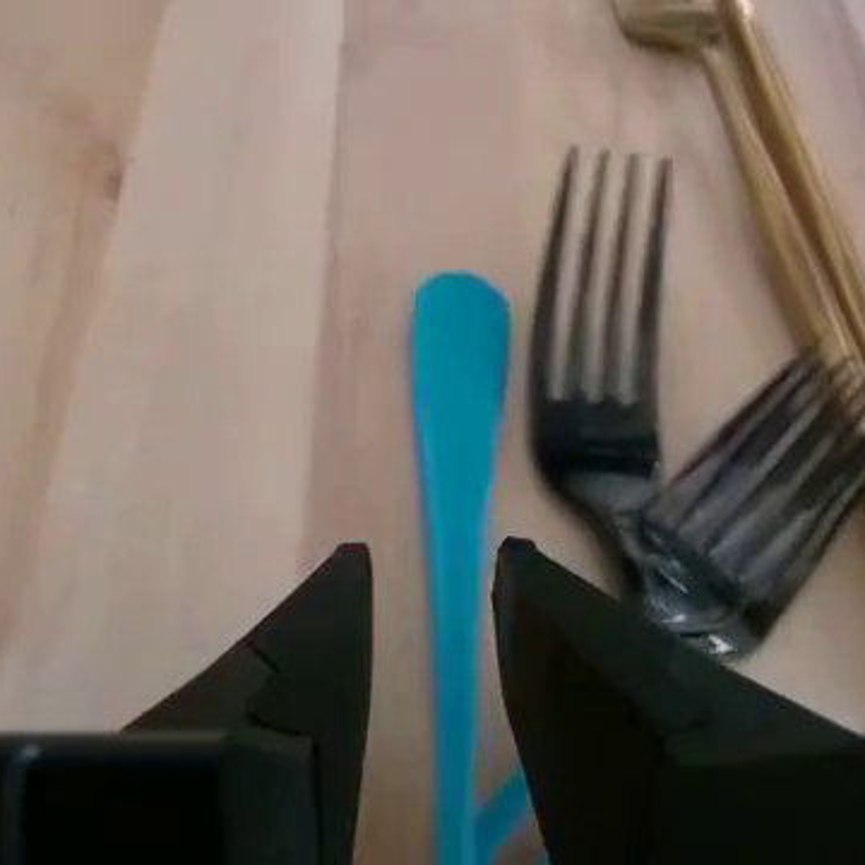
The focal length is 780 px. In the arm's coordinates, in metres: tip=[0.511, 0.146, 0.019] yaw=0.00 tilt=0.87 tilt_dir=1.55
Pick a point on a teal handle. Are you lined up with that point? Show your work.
Teal handle: pixel (455, 520)
Where the gripper would land if lowered straight down: (429, 614)
Offset right in the picture ~ 0.005 m
Offset up in the picture ~ 0.016 m
Picture right, in the arm's axes = (cos(yaw), sin(yaw)) = (cos(0.00), sin(0.00)) = (1.000, 0.000)
Picture up, in the arm's axes = (-sin(yaw), cos(yaw)) = (0.000, 1.000)
Move = offset right * picture right + offset up * picture up = 0.005 * (1.000, 0.000) + 0.016 * (0.000, 1.000) = (0.005, 0.016) m
Goal = tip + move = (0.511, 0.146) + (0.005, 0.016) = (0.516, 0.162) m
Length of the move = sqrt(0.005**2 + 0.016**2) = 0.017 m
Lined up (within 0.02 m)? 0.017 < 0.02, so yes
